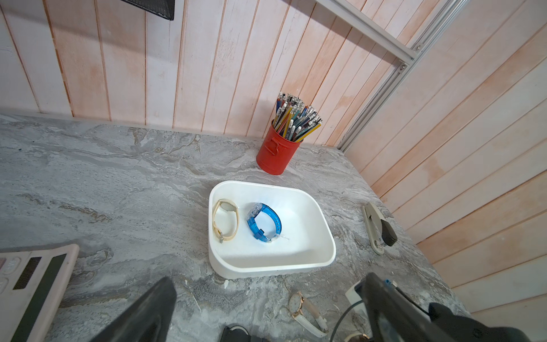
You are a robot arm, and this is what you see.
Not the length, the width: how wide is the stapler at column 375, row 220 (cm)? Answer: Roughly 6 centimetres
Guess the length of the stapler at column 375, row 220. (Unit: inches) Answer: Roughly 5 inches
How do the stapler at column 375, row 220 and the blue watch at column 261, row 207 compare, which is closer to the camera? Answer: The blue watch
